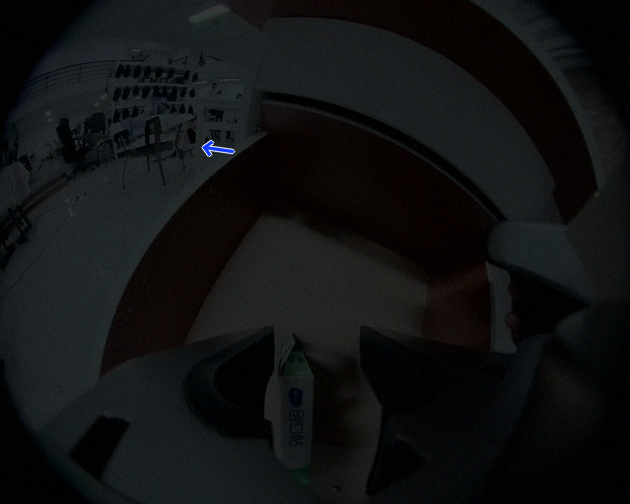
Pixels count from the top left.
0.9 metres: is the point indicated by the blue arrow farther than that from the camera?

Yes

